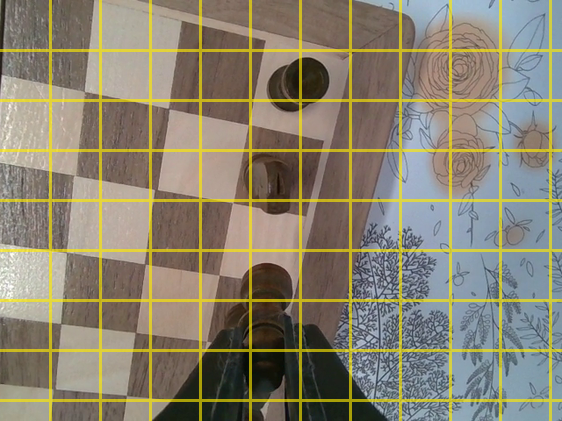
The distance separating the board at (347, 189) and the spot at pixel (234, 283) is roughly 60 mm.
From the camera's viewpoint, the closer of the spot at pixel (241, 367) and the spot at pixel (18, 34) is the spot at pixel (241, 367).
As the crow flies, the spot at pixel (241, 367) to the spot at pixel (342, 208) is 90 mm.
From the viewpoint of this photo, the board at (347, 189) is 153 mm away.
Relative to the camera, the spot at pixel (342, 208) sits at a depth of 155 mm.
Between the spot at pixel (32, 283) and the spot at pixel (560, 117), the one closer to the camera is the spot at pixel (32, 283).
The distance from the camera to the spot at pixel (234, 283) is 155 mm.
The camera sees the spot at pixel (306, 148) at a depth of 147 mm.
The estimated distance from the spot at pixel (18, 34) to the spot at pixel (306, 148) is 108 mm.
